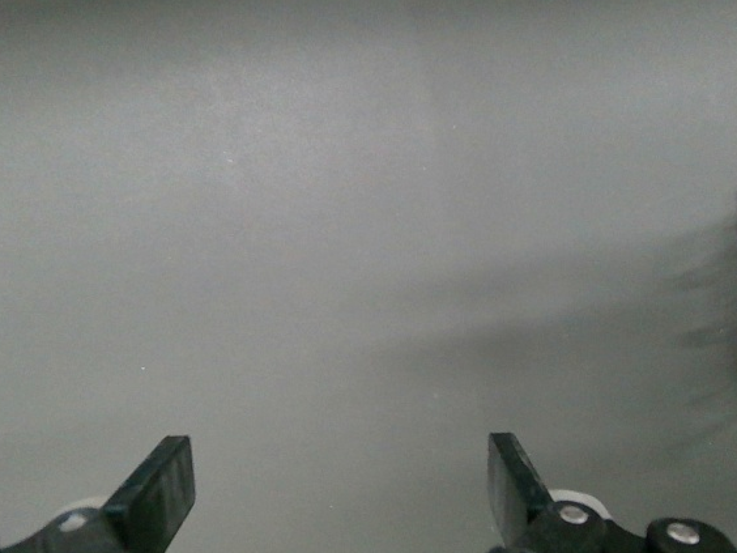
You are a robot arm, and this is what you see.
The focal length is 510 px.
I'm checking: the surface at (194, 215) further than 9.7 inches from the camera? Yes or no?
yes

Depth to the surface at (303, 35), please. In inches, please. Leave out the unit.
19.7

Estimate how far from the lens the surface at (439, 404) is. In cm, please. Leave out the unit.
57.1

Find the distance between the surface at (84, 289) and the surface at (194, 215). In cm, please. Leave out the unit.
14.9

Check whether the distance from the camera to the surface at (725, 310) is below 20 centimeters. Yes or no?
no

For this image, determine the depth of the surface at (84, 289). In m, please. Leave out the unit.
0.551

